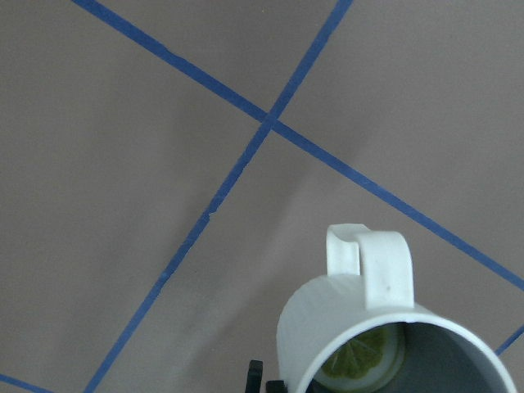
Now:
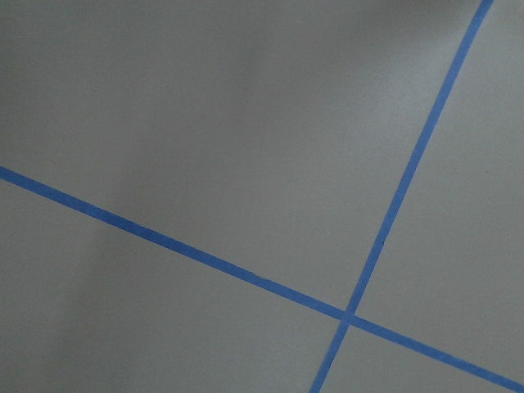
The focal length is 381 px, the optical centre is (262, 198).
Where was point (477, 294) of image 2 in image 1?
[422, 122]
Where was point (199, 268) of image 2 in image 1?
[98, 27]
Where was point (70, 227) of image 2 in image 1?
out of view
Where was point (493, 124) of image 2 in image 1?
out of view
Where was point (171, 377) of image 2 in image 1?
[67, 149]
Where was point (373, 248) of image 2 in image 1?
[314, 42]
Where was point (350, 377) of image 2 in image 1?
[262, 185]
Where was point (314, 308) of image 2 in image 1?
[233, 102]
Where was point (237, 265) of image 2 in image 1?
[145, 32]
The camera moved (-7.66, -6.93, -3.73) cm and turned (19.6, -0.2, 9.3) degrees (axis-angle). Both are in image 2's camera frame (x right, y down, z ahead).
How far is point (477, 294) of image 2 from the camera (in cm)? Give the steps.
Match in image 1: (422, 122)
Lens distortion: small
With the camera's turn undone = (422, 122) rotated by (-19.6, 0.2, -9.3) degrees = (417, 228)
Disparity in y = 228 − 294 = -66 px
Pixels from centre = 228 − 198 = 30 px
Depth = (focal length × move down − pixels from centre × move ahead) ÷ disparity = (381 × (-6.93) − 30 × (-3.73)) ÷ (-66) = (-2640.33 − (-111.9)) ÷ (-66) = -2528.43 ÷ (-66) = 38.3 cm
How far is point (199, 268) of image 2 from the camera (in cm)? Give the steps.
Match in image 1: (98, 27)
Lens distortion: small
With the camera's turn undone = (98, 27) rotated by (-19.6, 0.2, -9.3) degrees = (98, 193)
Disparity in x = 98 − 199 = -101 px
Pixels from centre = 98 − 262 = -164 px
Depth = (focal length × move right − pixels from centre × move ahead) ÷ disparity = (381 × (-7.66) − (-164) × (-3.73)) ÷ (-101) = (-2918.46 − 611.72) ÷ (-101) = -3530.18 ÷ (-101) = 35.0 cm
